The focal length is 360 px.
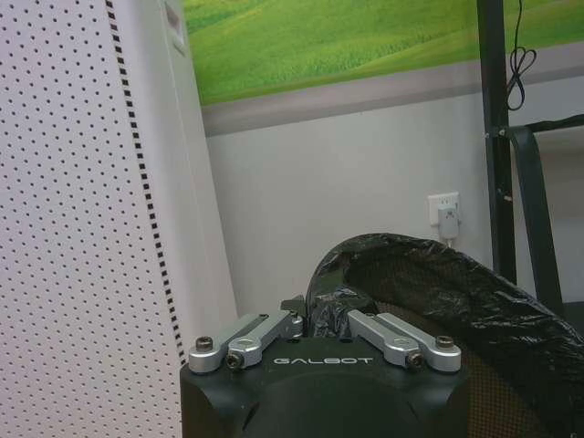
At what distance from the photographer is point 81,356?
539mm

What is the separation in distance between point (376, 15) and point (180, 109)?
0.627 meters

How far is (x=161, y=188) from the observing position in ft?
1.652

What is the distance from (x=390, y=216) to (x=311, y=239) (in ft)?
0.757

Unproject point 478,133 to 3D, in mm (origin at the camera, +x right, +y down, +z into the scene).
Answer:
(504, -244, 962)

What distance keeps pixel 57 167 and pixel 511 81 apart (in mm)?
908

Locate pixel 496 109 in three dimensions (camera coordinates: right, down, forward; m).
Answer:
(0.480, -0.267, 0.832)

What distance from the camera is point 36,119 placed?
1.577 feet

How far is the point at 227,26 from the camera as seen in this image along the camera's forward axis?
0.946m

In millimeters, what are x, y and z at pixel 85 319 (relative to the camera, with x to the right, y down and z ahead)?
(-304, 141, 527)

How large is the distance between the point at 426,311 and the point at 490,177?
719 mm

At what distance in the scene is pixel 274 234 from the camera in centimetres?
104.0

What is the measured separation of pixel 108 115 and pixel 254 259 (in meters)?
0.647

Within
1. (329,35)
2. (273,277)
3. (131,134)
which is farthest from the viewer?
(273,277)

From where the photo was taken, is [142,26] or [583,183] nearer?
[142,26]

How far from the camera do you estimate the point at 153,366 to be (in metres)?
0.531

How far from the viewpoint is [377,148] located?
984 millimetres

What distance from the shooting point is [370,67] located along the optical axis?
0.948 meters

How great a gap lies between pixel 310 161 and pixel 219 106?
0.292m

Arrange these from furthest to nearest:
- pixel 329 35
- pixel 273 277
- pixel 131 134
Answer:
1. pixel 273 277
2. pixel 329 35
3. pixel 131 134

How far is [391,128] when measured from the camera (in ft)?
3.190

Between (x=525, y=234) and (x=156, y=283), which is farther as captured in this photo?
(x=525, y=234)

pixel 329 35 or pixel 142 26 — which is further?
pixel 329 35
